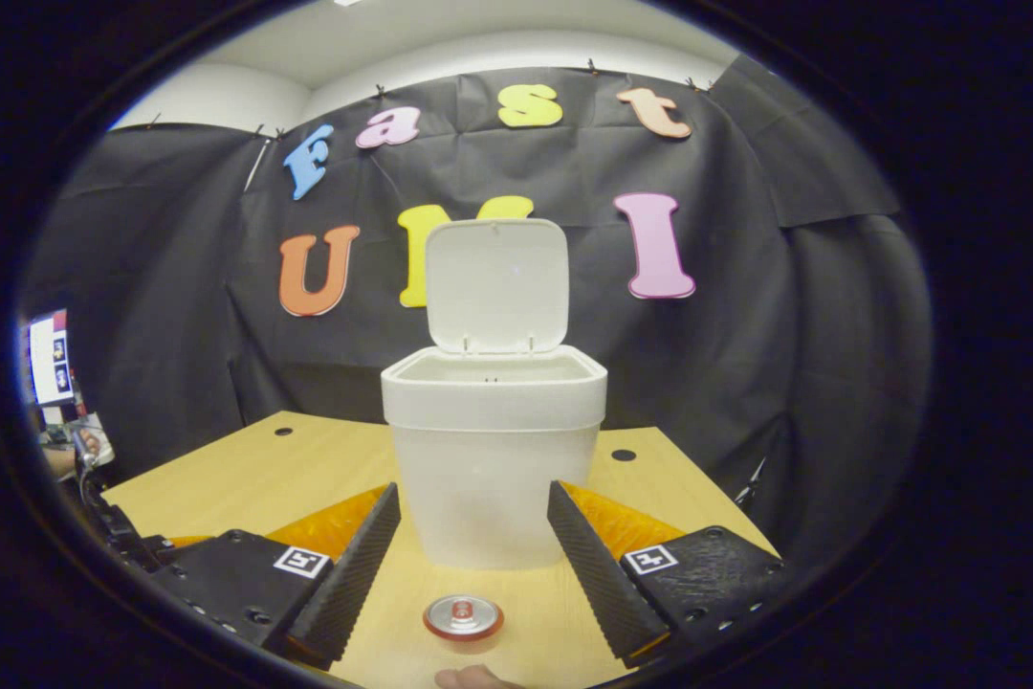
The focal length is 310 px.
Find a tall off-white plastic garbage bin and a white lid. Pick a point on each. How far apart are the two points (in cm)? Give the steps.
Tall off-white plastic garbage bin: pixel (494, 398), depth ~ 23.3 cm
White lid: pixel (494, 259), depth ~ 39.2 cm
Difference across the image ~ 18.3 cm
Depth difference = 39.2 - 23.3 = 15.9 cm
Distance = sqrt(difference across the image**2 + depth difference**2) = sqrt(18.3**2 + 15.9**2) = 24.2 cm
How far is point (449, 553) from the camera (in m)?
0.305
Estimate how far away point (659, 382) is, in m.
0.653
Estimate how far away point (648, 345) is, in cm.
63.6
